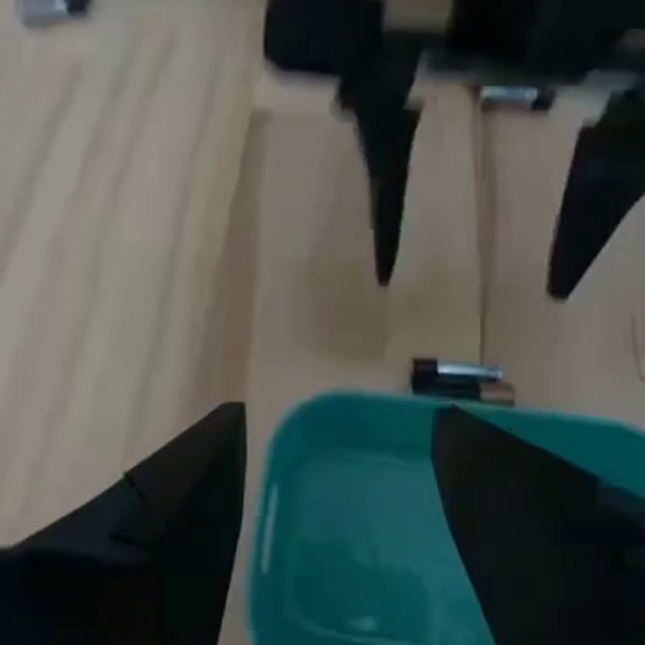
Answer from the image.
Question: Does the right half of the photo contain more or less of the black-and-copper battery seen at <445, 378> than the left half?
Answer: more

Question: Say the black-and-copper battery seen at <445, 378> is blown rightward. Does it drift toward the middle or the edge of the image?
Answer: the edge

